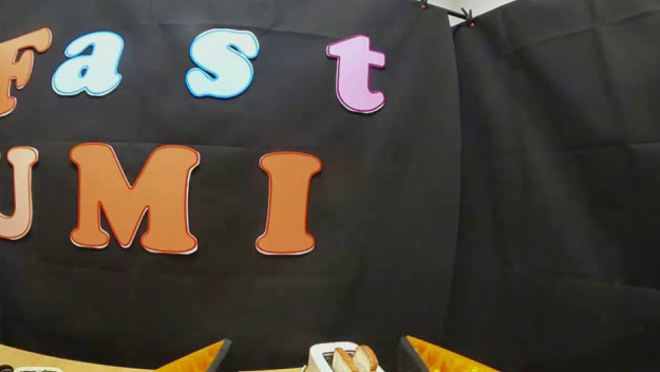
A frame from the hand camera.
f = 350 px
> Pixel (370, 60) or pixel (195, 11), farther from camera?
Farther: pixel (370, 60)
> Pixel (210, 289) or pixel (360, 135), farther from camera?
Farther: pixel (360, 135)
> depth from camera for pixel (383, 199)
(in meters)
0.998 m.
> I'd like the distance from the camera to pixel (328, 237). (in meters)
It's 0.942 m away.
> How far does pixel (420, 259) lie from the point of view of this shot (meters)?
It's roughly 1.019 m from the lens.
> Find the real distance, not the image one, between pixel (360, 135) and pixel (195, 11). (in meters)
Somewhere around 0.674 m.
